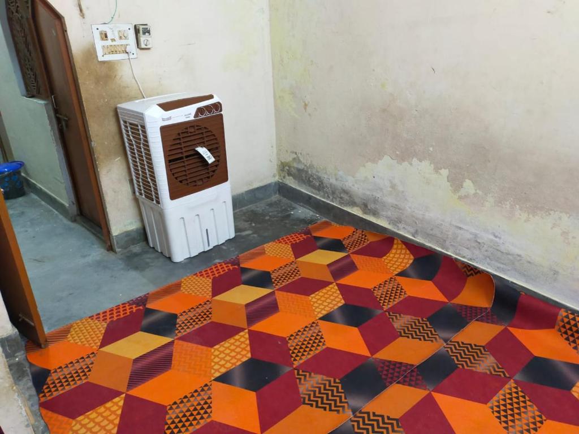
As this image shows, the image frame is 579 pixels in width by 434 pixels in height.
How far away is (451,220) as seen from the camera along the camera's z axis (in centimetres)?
226

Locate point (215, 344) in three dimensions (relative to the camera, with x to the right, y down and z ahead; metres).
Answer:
(-0.32, 0.55, 1.87)

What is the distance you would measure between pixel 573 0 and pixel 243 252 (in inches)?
76.3

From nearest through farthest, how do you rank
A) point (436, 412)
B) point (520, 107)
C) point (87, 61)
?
point (436, 412), point (520, 107), point (87, 61)

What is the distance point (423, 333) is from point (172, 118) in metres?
1.56

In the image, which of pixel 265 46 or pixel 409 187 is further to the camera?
pixel 265 46

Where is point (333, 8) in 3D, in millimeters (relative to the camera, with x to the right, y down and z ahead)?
(246, -1173, 2439)

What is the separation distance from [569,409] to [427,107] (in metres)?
1.41

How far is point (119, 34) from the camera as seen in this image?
7.43 ft

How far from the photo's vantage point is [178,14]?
247cm

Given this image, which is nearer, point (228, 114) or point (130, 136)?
point (130, 136)

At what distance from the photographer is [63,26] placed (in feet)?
6.95

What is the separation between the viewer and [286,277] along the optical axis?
2307 mm

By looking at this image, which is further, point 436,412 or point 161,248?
point 161,248

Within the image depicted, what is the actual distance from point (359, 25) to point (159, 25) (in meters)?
1.10

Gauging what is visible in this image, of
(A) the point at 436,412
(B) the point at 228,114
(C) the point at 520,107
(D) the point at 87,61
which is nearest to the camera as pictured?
(A) the point at 436,412

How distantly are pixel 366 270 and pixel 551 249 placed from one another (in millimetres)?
860

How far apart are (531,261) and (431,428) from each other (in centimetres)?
95

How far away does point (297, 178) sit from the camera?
317 centimetres

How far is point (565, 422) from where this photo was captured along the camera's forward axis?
1.47 meters

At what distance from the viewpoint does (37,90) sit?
9.29ft

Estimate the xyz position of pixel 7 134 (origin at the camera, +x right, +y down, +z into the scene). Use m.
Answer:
(-2.32, -0.68, 3.57)

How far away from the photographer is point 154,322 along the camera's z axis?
2.01 metres
